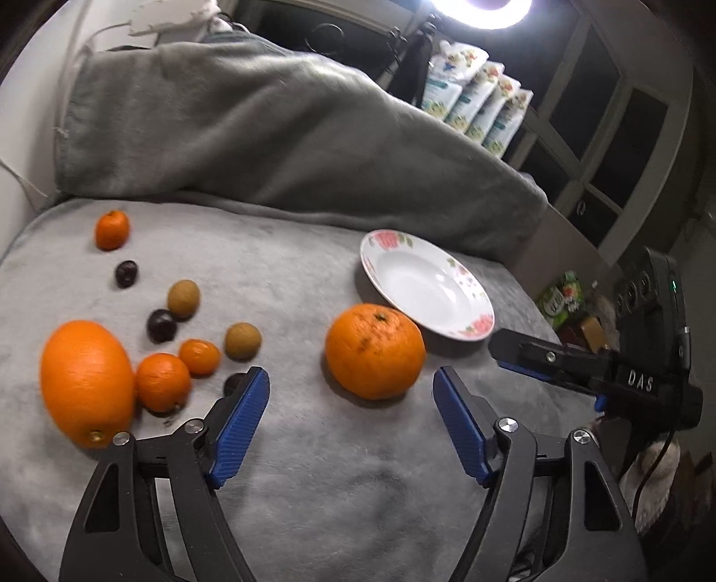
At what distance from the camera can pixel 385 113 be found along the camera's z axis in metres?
0.278

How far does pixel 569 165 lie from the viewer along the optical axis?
128.4 cm

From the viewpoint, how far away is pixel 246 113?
230 mm

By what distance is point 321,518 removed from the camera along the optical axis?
0.385 feet

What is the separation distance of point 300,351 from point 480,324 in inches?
7.98

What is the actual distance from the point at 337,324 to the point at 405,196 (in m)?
0.268

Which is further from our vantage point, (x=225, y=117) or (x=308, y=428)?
(x=225, y=117)

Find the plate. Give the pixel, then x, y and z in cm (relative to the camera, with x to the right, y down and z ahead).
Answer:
(474, 308), at (15.1, 1.3, 31.9)

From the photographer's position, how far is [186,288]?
178 millimetres

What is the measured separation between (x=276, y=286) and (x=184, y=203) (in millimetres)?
180

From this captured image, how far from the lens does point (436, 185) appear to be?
0.377m

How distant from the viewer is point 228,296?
21.5 centimetres

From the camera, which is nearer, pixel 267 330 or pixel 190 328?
pixel 190 328

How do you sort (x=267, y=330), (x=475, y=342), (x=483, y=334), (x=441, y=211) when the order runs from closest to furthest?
(x=267, y=330)
(x=483, y=334)
(x=475, y=342)
(x=441, y=211)

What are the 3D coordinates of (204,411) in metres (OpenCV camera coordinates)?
(-0.092, 0.070, 0.141)

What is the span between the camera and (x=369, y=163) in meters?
0.319

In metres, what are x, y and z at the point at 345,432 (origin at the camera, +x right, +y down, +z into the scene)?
(-0.005, 0.090, 0.167)

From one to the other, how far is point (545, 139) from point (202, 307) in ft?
5.986
